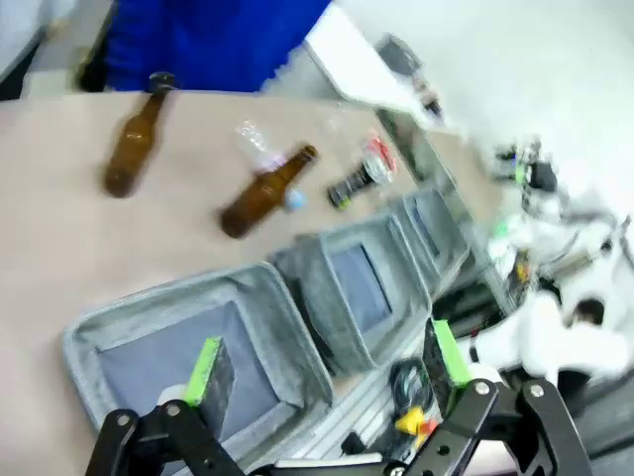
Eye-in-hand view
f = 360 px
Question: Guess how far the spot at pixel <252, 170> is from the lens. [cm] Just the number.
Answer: 62.8

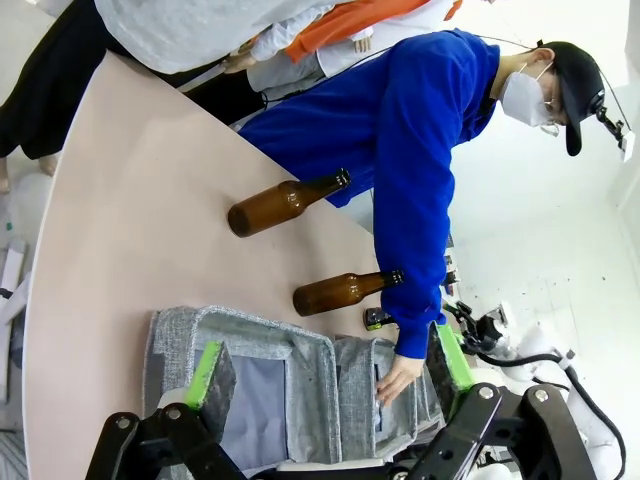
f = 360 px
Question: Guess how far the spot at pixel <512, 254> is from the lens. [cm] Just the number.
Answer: 334.3

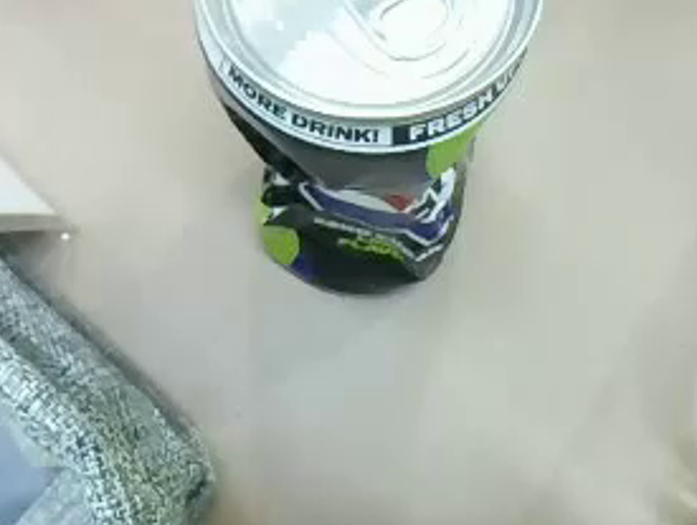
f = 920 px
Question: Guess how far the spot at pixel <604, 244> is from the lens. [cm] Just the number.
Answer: 26.6

